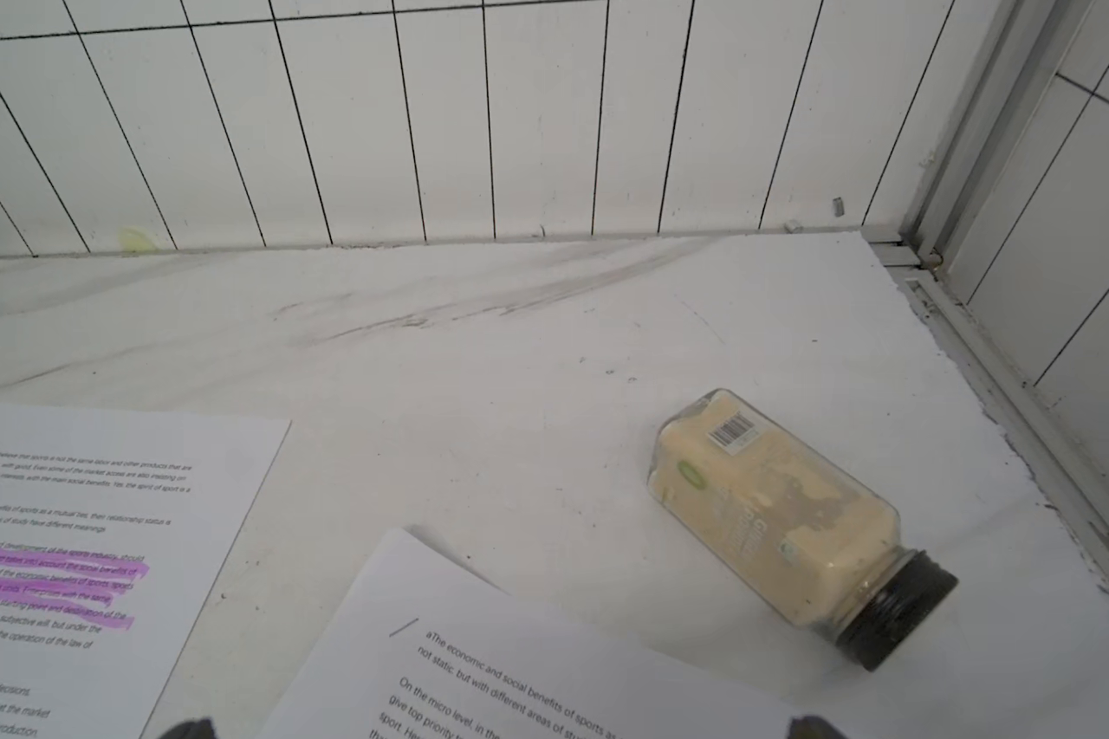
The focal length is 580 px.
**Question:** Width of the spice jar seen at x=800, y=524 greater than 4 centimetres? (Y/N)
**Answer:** Y.

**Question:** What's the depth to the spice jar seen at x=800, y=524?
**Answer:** 20.6 centimetres, roughly.

